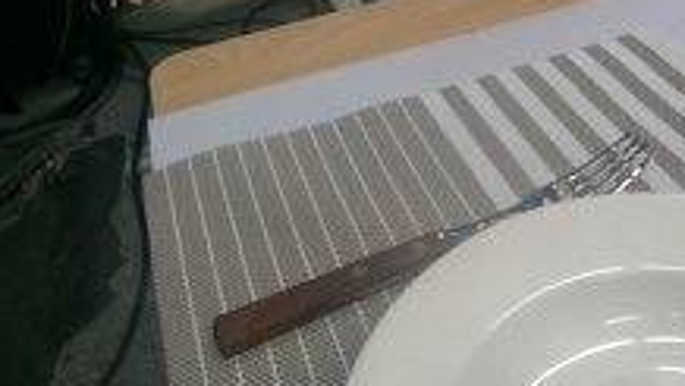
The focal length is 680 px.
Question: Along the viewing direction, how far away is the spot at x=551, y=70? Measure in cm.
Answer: 36.7 cm

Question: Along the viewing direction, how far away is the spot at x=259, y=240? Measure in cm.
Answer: 30.9 cm

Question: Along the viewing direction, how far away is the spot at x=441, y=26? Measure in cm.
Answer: 44.8 cm

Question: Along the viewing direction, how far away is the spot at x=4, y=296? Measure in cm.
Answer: 6.9 cm

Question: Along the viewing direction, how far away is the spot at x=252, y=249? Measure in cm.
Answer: 30.6 cm

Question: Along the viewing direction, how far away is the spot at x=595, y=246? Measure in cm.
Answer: 24.4 cm

